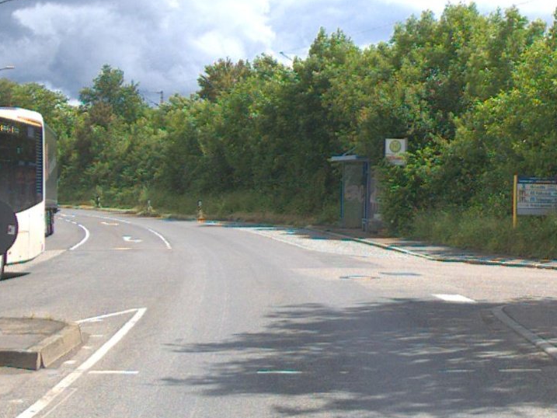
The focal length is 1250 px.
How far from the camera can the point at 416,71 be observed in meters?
47.6

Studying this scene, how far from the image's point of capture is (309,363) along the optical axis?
1137cm

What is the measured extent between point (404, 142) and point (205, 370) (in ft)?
115

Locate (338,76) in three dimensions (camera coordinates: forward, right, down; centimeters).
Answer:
(5687, 274, -572)

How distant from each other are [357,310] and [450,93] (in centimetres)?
3130

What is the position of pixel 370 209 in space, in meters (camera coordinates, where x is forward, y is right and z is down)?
(52.15, 3.85, 0.00)

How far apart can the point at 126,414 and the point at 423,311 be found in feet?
26.1

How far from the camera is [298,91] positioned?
62.1 m

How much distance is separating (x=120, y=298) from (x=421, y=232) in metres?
25.1

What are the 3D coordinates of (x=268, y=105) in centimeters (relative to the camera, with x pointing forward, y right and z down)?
(6356, -51, -501)

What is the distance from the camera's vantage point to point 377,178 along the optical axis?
45.7 meters

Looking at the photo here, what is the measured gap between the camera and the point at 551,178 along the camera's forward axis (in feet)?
117

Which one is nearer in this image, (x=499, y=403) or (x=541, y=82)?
(x=499, y=403)

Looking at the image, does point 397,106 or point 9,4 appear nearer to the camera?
point 397,106

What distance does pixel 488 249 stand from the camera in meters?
35.8

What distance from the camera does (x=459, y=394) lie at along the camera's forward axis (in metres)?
9.50

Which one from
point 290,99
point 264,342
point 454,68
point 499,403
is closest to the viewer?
point 499,403

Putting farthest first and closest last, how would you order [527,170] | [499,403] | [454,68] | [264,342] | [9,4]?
[9,4] > [454,68] > [527,170] > [264,342] > [499,403]

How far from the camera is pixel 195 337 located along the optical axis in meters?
13.6

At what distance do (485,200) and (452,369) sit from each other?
3087 cm

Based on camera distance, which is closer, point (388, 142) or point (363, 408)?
point (363, 408)

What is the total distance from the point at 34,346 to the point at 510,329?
542 cm

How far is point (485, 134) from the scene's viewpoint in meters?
42.6
